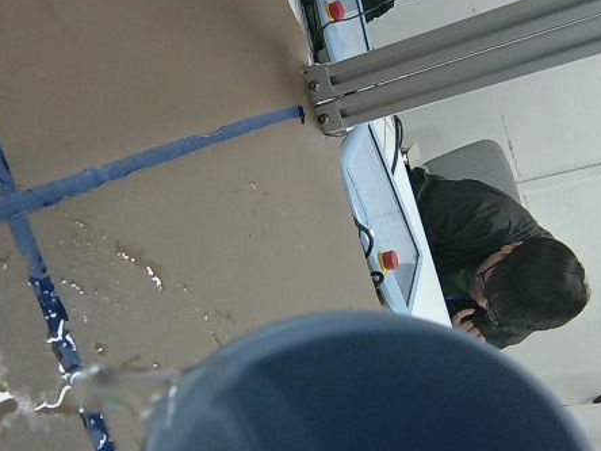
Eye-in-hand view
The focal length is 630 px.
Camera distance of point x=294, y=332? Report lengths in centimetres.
approx. 18.7 cm
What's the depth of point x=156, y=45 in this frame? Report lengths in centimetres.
approx. 38.1 cm
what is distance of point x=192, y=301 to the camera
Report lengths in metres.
approx. 0.363 m
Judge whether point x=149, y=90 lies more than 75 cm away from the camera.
no
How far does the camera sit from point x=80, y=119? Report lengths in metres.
approx. 0.307 m
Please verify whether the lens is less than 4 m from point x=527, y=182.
yes
